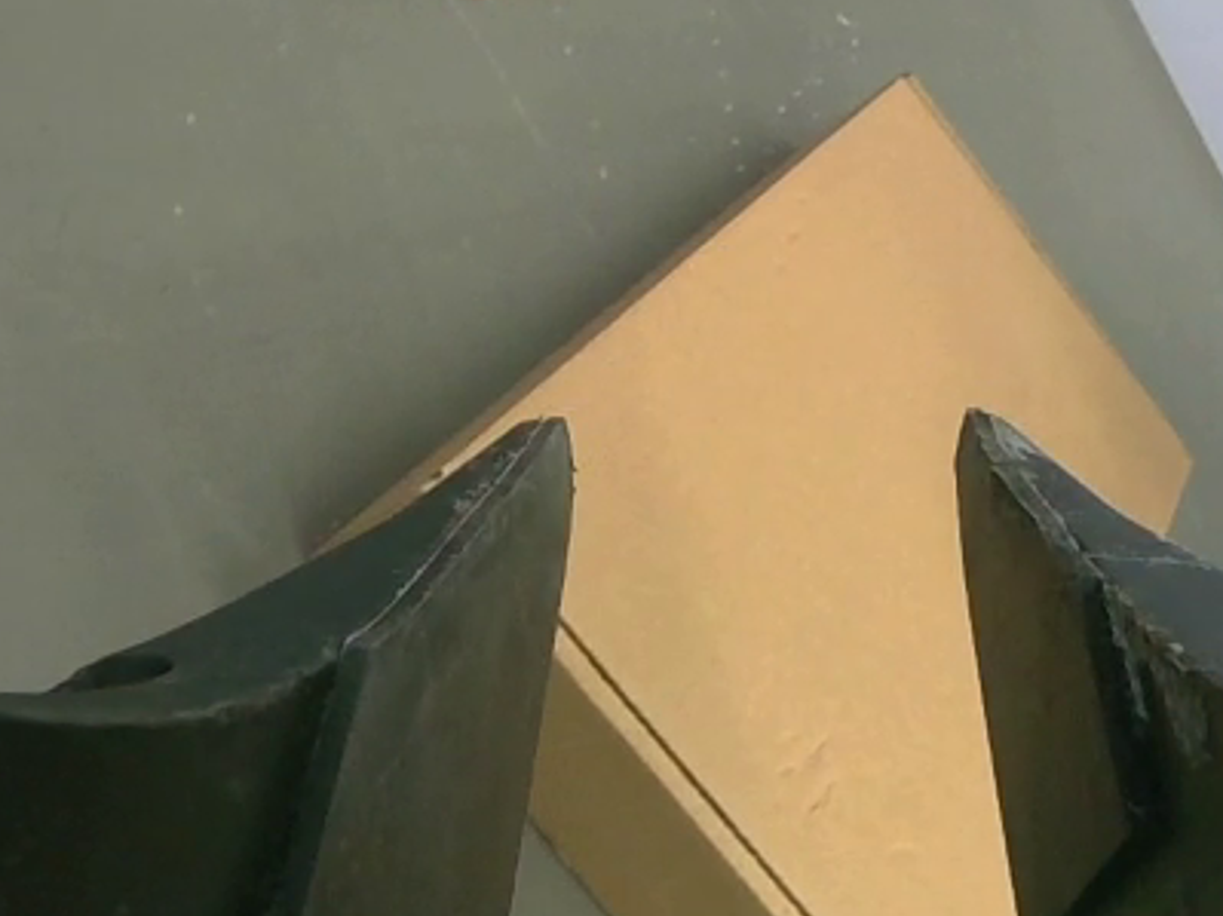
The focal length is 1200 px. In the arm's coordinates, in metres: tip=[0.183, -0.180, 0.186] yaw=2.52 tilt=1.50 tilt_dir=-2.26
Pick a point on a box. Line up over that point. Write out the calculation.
Box: pixel (767, 779)
Going straight down, the gripper lands at: (253, 724)
Offset right in the picture ≈ 0.097 m
Offset up in the picture ≈ -0.007 m
Picture right, in the arm's axes = (cos(yaw), sin(yaw)) = (cos(2.52), sin(2.52)) = (-0.813, 0.582)
Picture up, in the arm's axes = (-sin(yaw), cos(yaw)) = (-0.582, -0.813)
Move = offset right × picture right + offset up × picture up = 0.097 × (-0.813, 0.582) + (-0.007) × (-0.582, -0.813) = (-0.075, 0.062) m
Target = tip + move = (0.183, -0.180) + (-0.075, 0.062) = (0.108, -0.118) m
Distance to move = √((-0.075)² + 0.062²) = 0.097 m
Already lined up (within 0.02 m)? 0.097 ≥ 0.02, so no
